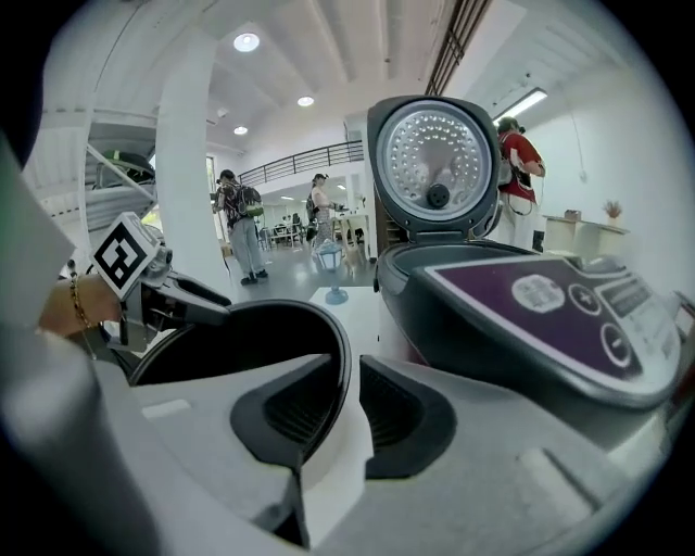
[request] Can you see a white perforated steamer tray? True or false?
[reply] false
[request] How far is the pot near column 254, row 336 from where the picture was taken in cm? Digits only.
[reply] 17.4
